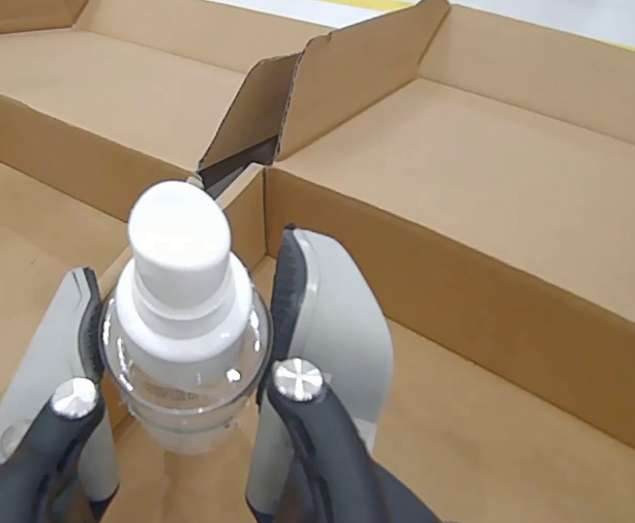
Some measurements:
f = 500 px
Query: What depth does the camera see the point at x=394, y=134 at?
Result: 29.1 centimetres
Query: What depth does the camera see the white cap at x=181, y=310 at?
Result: 8.5 centimetres
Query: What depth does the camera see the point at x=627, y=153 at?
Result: 33.4 centimetres
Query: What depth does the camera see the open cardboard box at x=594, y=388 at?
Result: 22.9 centimetres
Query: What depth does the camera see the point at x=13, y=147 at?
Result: 29.8 centimetres
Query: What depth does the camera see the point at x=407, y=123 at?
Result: 30.9 centimetres
